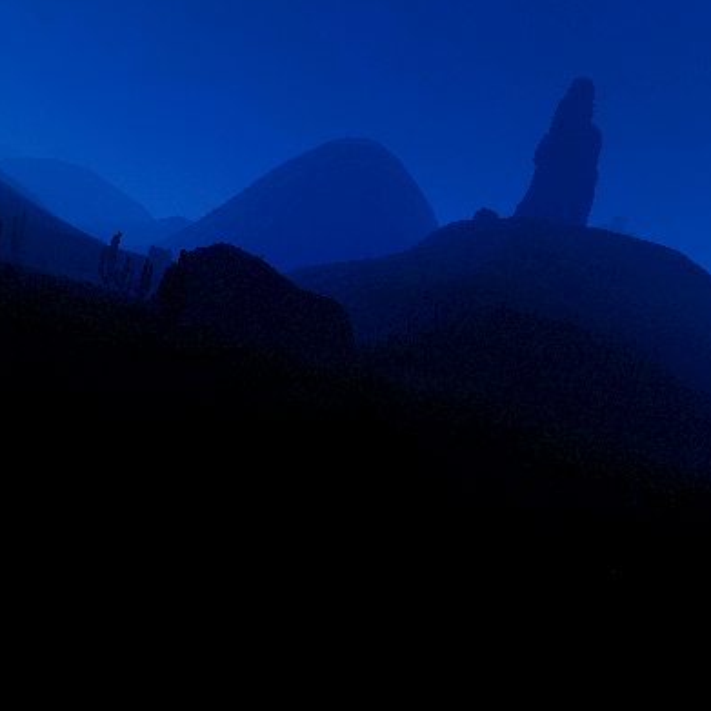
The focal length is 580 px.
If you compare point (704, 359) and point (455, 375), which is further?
point (704, 359)

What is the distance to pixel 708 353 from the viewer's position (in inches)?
2205

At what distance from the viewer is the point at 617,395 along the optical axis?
33.5 m

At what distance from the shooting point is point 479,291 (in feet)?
162

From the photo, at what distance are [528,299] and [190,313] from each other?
105 feet

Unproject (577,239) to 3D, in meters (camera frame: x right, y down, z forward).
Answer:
(29.97, -15.57, 80.78)

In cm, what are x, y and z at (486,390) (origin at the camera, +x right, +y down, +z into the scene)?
(655, 176, 2916)

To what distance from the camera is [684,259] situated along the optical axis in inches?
2979

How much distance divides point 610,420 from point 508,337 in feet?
26.3

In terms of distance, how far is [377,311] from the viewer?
55341 millimetres

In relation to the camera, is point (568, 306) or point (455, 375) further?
point (568, 306)

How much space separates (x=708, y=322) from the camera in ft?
207

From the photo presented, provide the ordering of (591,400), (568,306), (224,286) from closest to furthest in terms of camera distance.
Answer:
(591,400) < (224,286) < (568,306)

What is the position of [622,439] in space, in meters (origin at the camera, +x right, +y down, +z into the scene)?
(13.65, 4.28, 29.38)

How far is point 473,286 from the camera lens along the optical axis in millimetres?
51121

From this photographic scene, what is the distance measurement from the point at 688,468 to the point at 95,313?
81.1 feet

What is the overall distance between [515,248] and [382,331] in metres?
27.9

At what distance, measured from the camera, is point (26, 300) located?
17.0m

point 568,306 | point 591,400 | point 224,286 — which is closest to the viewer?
point 591,400

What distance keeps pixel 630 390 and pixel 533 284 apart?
26.1 meters

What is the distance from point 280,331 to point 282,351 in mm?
7628

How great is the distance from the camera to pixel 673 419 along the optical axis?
107 ft

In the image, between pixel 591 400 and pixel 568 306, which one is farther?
pixel 568 306
